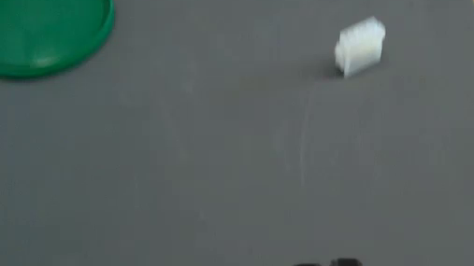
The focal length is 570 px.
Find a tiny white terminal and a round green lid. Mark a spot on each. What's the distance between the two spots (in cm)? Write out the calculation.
Tiny white terminal: at (361, 47), depth ≈ 31.4 cm
Round green lid: at (49, 18), depth ≈ 34.2 cm
Difference in the image plane ≈ 18.5 cm
Depth difference = 34.2 − 31.4 = 2.8 cm
Distance = √(difference in the image plane² + depth difference²) = √(18.5² + 2.8²) = 18.7 cm
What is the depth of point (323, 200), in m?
0.29
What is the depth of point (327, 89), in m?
0.32
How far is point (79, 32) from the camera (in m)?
0.34
